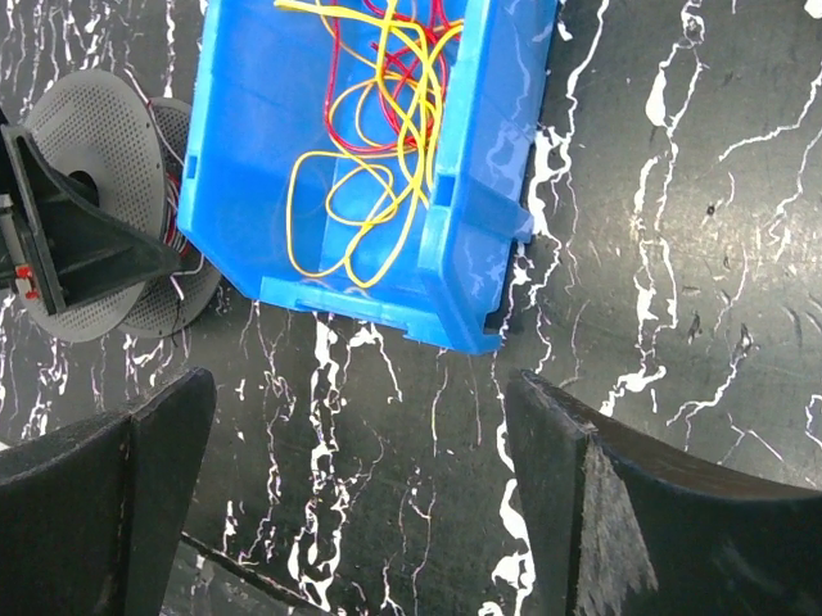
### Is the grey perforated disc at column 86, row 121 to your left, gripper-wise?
Yes.

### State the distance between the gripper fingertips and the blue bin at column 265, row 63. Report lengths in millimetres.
220 millimetres.

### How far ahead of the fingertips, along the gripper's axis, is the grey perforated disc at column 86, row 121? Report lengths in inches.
11.0 inches.

